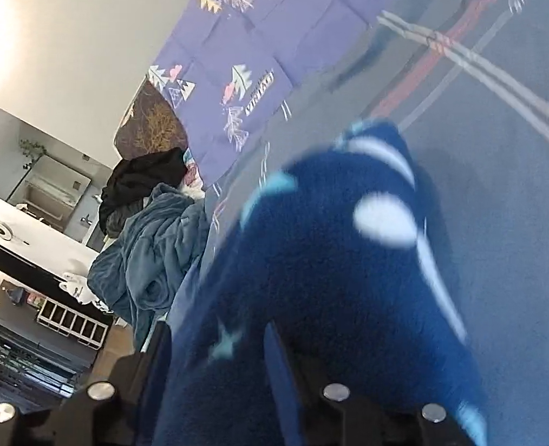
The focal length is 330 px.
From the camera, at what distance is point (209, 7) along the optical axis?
1.065 m

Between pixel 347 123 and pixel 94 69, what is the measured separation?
5.166 ft

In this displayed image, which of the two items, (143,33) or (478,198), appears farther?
(143,33)

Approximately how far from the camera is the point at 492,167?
0.550 feet

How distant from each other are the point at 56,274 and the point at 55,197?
3.522 ft

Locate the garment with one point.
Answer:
[328, 280]

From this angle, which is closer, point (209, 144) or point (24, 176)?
point (209, 144)

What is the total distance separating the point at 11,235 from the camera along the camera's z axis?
2654 millimetres

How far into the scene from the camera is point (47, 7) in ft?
3.613

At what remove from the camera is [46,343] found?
11.279 feet

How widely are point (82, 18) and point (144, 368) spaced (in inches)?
68.22

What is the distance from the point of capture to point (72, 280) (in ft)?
9.444

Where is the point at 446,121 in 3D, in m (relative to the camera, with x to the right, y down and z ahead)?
(0.134, -0.077, 0.221)

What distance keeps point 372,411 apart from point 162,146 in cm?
144.2

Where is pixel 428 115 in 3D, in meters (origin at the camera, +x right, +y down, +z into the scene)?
(0.129, -0.088, 0.243)

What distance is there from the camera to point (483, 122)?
188 mm

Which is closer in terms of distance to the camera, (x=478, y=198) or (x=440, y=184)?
(x=478, y=198)

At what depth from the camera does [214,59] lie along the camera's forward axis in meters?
1.099
